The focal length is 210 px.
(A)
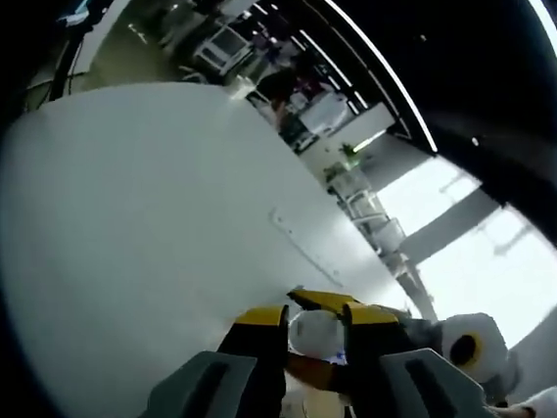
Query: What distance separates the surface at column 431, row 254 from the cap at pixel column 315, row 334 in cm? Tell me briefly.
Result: ~313.2 cm
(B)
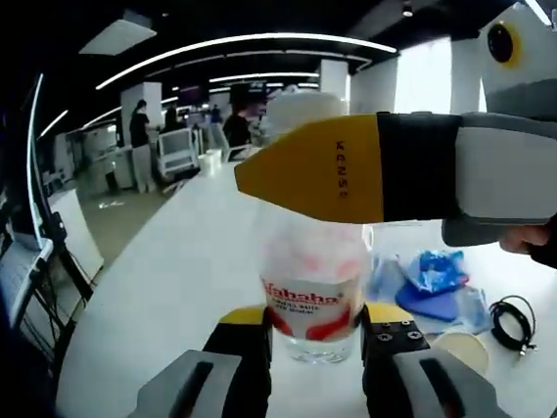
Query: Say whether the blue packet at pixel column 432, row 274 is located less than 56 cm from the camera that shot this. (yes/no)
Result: yes
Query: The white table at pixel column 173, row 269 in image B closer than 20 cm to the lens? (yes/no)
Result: no
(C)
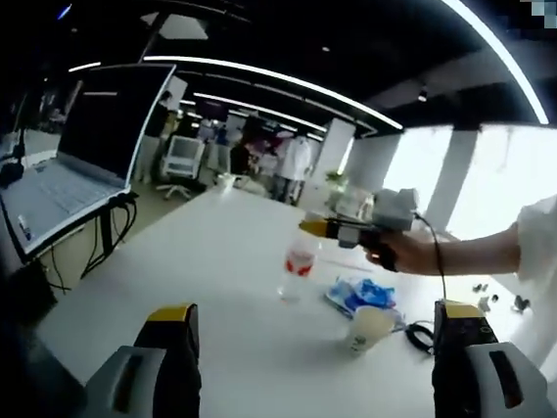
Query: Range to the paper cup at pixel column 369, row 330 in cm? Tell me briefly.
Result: It's roughly 26.8 cm from the lens.
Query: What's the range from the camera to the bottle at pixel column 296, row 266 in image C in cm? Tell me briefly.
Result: Approximately 35.1 cm.
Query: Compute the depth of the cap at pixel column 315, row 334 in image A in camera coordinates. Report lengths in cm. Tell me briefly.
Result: About 10.6 cm from the camera.
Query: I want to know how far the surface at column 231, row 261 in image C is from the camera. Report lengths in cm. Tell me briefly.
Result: That's 49.7 cm.
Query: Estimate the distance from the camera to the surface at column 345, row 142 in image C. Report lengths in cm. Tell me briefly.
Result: Roughly 567.3 cm.
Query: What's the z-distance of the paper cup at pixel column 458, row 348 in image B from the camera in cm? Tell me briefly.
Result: I'd say 10.1 cm.
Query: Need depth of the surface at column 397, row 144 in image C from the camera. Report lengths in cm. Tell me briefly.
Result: Roughly 417.2 cm.
